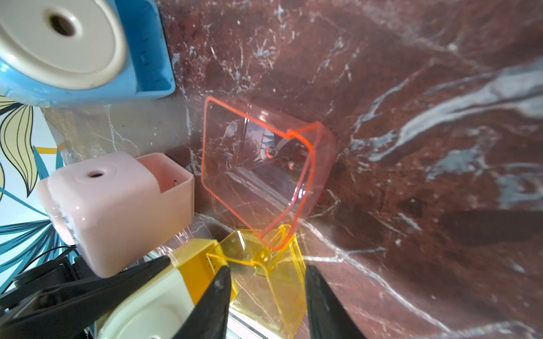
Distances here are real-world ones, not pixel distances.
Pixel (361, 124) and pixel (425, 236) sit about 5 centimetres from each other.
The direct distance between pixel (372, 295) and pixel (148, 120) works out to 22 centimetres.
A straight line from pixel (324, 88) to pixel (145, 303) would be 15 centimetres long.
From where the picture was taken, pixel (145, 303) is about 11 centimetres away.
Seen from the camera, pixel (148, 120) lies at a depth of 18 centimetres.
Pixel (324, 88) lies at roughly 9 centimetres from the camera.
Pixel (361, 124) and pixel (372, 295) differ in depth, and the closer of them is pixel (361, 124).
Measured from the camera, pixel (425, 236) is 8 centimetres away.
